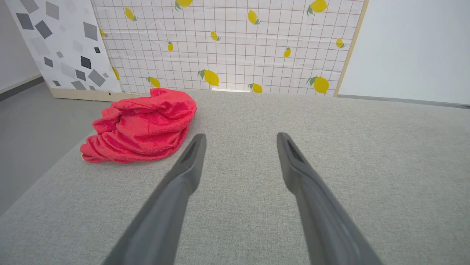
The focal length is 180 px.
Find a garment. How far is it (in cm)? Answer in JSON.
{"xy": [141, 126], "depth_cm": 27.2}
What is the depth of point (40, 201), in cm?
23.9
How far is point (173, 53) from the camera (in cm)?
94.9
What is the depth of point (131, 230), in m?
0.06
